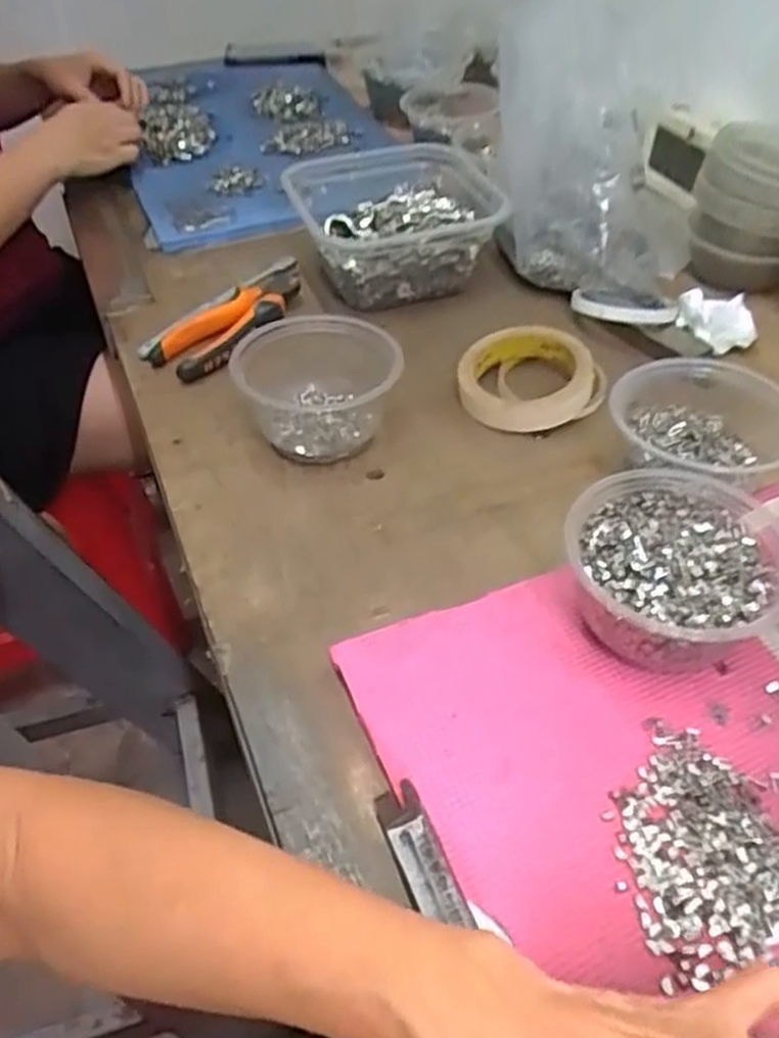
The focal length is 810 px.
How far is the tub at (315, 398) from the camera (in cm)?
57.6
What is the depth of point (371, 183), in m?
0.70
